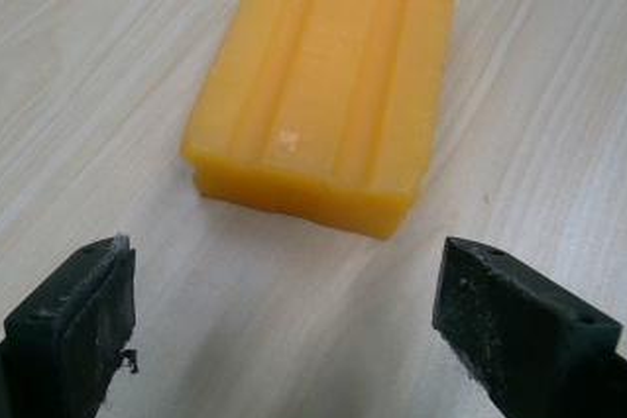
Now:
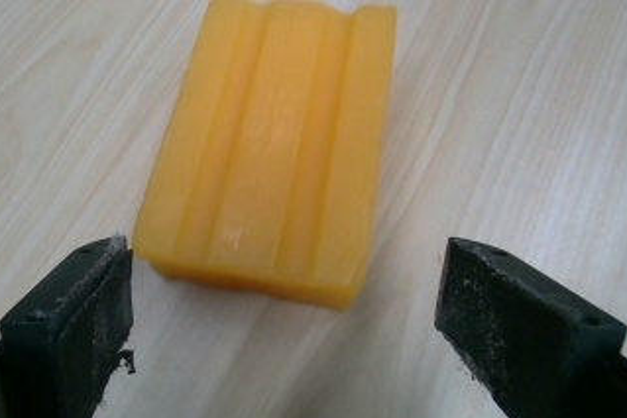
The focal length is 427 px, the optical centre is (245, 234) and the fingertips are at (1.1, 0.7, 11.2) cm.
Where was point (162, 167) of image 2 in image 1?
[217, 73]
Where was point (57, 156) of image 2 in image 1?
[97, 75]
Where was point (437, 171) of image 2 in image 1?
[485, 117]
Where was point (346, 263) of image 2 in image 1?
[406, 173]
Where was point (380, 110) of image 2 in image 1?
[442, 35]
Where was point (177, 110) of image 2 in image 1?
[235, 22]
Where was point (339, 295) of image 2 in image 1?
[395, 206]
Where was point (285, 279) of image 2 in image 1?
[342, 185]
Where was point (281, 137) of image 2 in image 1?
[340, 54]
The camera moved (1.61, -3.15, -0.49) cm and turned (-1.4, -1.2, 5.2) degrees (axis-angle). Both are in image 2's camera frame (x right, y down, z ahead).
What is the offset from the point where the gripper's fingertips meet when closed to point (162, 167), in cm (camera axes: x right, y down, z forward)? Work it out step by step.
Match in image 1: (217, 73)
Lens distortion: small
With the camera's turn undone = (217, 73) rotated by (1.4, 1.2, -5.2) degrees = (211, 64)
Disparity in y = 64 - 167 = -103 px
Pixels from centre = 64 - 234 = -170 px
Depth = (focal length · move down - pixels from centre · move ahead) / disparity = (427 · (-3.15) - (-170) · (-0.49)) / (-103) = (-1345.05 - 83.3) / (-103) = -1428.35 / (-103) = 13.9 cm
Right of the camera = (x - centre x) · depth / focal length = (162 - 245) · 13.9 / 427 = -2.7 cm
Down from the camera = (y - centre y) · depth / focal length = (167 - 234) · 13.9 / 427 = -2.2 cm
From the fingertips = (right, down, depth) - fingertips = (-2.7, -2.2, 13.9) - (1.1, 0.7, 11.2) = (-3.8, -2.9, 2.7) cm
If I closed now, would that point be between the fingertips? no
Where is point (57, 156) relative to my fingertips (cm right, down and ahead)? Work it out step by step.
Match in image 1: (97, 75)
Lens distortion: small
With the camera's turn undone = (97, 75) rotated by (1.4, 1.2, -5.2) degrees = (91, 78)
Disparity in y = 78 - 156 = -78 px
Pixels from centre = 78 - 234 = -156 px
Depth = (focal length · move down - pixels from centre · move ahead) / disparity = (427 · (-3.15) - (-156) · (-0.49)) / (-78) = (-1345.05 - 76.44) / (-78) = -1421.49 / (-78) = 18.2 cm
Right of the camera = (x - centre x) · depth / focal length = (57 - 245) · 18.2 / 427 = -8.0 cm
Down from the camera = (y - centre y) · depth / focal length = (156 - 234) · 18.2 / 427 = -3.3 cm
From the fingertips = (right, down, depth) - fingertips = (-8.0, -3.3, 18.2) - (1.1, 0.7, 11.2) = (-9.1, -4.0, 7.0) cm
If I closed now, would that point be between the fingertips? no
